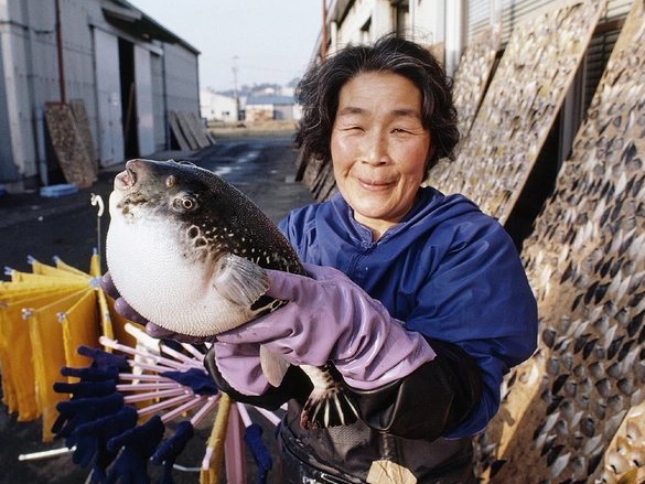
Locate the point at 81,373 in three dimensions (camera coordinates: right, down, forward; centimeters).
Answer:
(-101, 55, 225)

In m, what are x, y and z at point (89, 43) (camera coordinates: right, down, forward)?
(-6.49, -5.54, 14.93)

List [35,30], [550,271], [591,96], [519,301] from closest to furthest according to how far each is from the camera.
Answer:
[519,301] → [550,271] → [591,96] → [35,30]

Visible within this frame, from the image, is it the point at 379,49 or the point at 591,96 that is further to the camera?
the point at 591,96

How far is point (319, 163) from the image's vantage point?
208cm

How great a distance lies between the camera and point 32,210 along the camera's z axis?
9.89 m

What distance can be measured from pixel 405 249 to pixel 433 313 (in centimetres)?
20

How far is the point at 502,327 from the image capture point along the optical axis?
4.09ft

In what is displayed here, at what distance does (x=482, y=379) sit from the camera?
4.09 feet

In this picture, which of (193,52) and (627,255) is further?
(193,52)

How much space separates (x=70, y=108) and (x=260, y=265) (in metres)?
13.4

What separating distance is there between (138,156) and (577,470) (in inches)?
752

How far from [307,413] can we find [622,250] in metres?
1.62

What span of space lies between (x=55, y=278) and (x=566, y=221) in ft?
9.51

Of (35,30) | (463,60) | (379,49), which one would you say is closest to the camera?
(379,49)

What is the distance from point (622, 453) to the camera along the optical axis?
1.64 meters

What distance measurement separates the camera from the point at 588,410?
2.01m

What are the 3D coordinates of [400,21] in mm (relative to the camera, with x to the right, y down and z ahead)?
(1300, -3676, 9169)

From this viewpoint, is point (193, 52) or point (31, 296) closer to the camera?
point (31, 296)

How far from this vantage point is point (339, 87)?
5.29 ft

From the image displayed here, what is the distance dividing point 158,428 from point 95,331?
1397 mm

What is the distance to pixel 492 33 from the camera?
455 centimetres

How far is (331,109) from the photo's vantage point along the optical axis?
1.65 m
